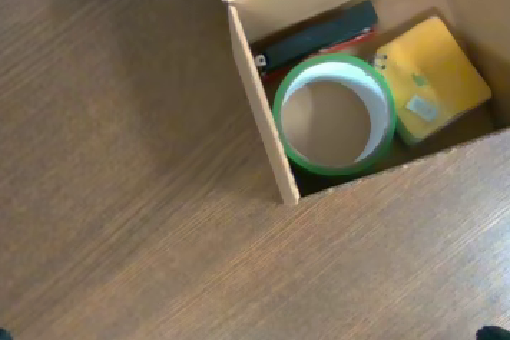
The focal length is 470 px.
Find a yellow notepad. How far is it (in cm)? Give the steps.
Position in the image: (439, 86)
Edge pixels: (399, 37), (450, 120)
Apparent span = sqrt((450 - 399)**2 + (120 - 37)**2) = 97 px
Real span ~ 7.8 cm
Distance from the camera = focal length * real span / apparent span = 470 * 7.8 / 97 = 37.8 cm
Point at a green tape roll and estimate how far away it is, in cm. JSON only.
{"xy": [340, 69], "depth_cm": 35.1}
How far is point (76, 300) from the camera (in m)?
0.38
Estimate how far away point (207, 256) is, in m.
0.38
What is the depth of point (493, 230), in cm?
38.2
